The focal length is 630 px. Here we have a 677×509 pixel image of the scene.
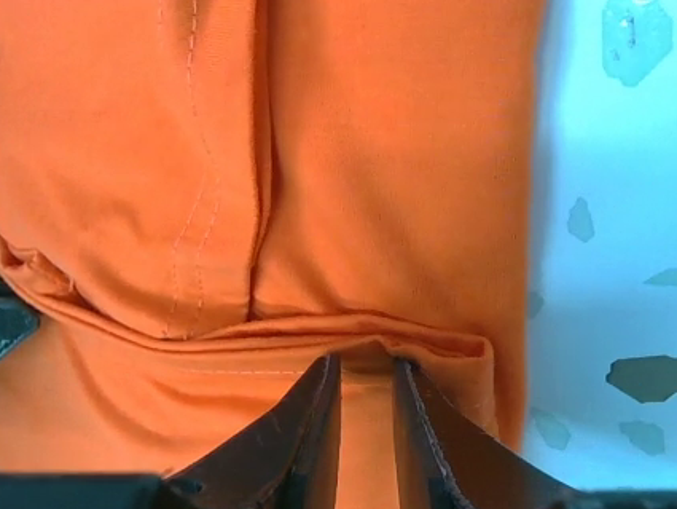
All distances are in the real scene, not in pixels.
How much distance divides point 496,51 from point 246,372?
3.99 inches

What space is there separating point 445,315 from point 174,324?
73 mm

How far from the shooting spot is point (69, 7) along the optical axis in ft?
0.53

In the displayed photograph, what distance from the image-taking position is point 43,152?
0.17 meters

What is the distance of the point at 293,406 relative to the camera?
10.6 cm

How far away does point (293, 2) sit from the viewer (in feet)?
0.42

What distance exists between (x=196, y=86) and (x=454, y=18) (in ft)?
0.18

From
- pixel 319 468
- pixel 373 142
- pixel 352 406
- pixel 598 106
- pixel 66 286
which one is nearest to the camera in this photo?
pixel 319 468

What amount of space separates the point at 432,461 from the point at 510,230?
0.189 feet

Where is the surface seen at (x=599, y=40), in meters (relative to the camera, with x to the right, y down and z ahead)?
(0.045, -0.037, 0.107)

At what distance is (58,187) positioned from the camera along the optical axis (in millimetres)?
173

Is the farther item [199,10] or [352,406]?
[352,406]

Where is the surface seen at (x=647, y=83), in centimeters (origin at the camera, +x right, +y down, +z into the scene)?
(5.3, -2.9, 10.5)

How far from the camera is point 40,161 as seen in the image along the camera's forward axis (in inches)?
6.86

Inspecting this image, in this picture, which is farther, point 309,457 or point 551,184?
point 551,184

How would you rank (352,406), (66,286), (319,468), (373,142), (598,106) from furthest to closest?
(66,286) → (352,406) → (373,142) → (598,106) → (319,468)

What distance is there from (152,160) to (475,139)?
0.268 ft

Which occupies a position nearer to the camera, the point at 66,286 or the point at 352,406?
the point at 352,406

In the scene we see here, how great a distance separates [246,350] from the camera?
0.16 metres

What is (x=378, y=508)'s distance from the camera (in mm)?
161

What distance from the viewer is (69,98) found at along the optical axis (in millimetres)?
169

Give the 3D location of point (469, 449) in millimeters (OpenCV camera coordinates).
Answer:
(18, 27, 86)
